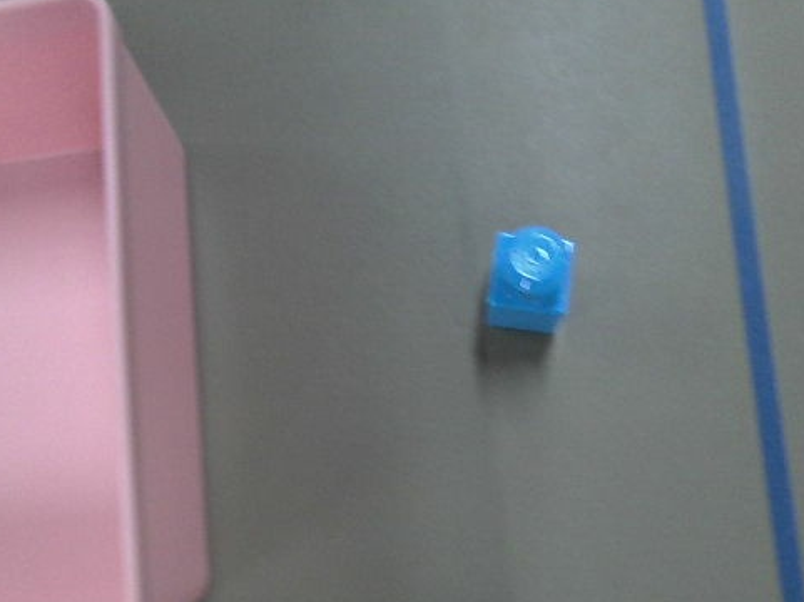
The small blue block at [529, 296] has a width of 0.03 m.
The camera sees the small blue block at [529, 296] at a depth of 0.31 m.
